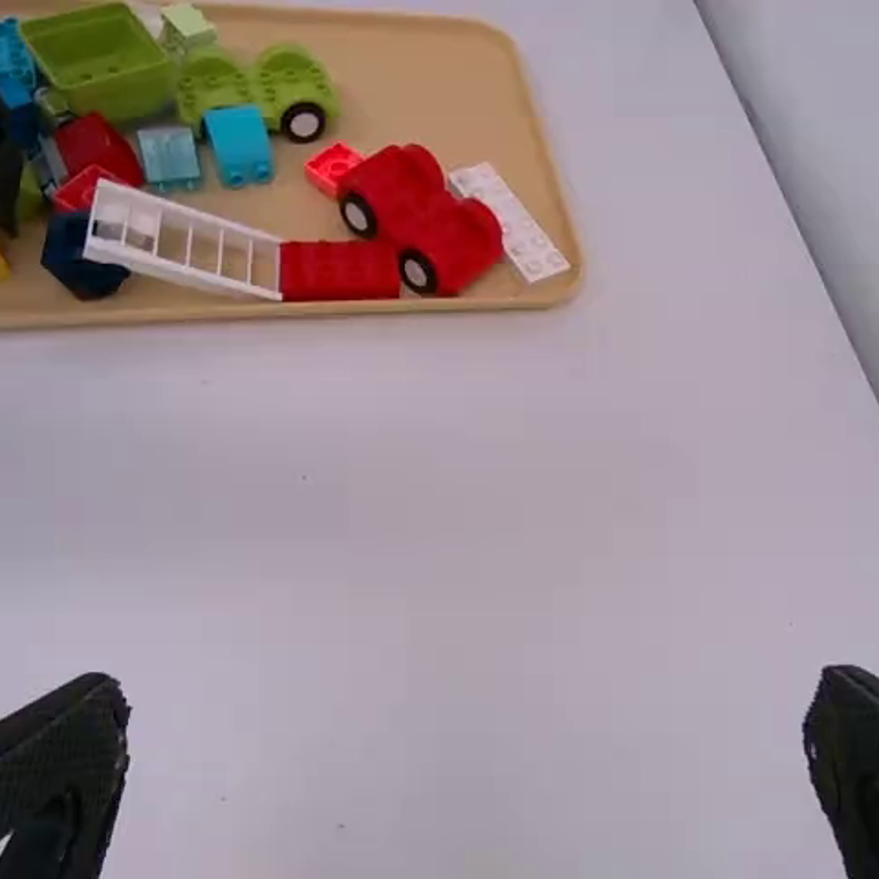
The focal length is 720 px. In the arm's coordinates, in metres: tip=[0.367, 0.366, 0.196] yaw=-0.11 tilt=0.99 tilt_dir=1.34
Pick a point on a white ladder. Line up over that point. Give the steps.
White ladder: pixel (145, 233)
Spot straight below the gripper: (374, 812)
Error right in the picture ≈ -0.137 m
Error up in the picture ≈ 0.267 m
Picture right, in the arm's axes = (cos(yaw), sin(yaw)) = (cos(-0.11), sin(-0.11)) = (0.994, -0.110)
Picture up, in the arm's axes = (-sin(yaw), cos(yaw)) = (0.110, 0.994)
Move = error right × picture right + error up × picture up = -0.137 × (0.994, -0.110) + 0.267 × (0.110, 0.994) = (-0.107, 0.280) m
New position = tip + move = (0.367, 0.366) + (-0.107, 0.280) = (0.260, 0.646) m
Length of the move = √((-0.107)² + 0.280²) = 0.300 m
Lined up to begin with (within 0.02 m)? 0.300 ≥ 0.02, so no
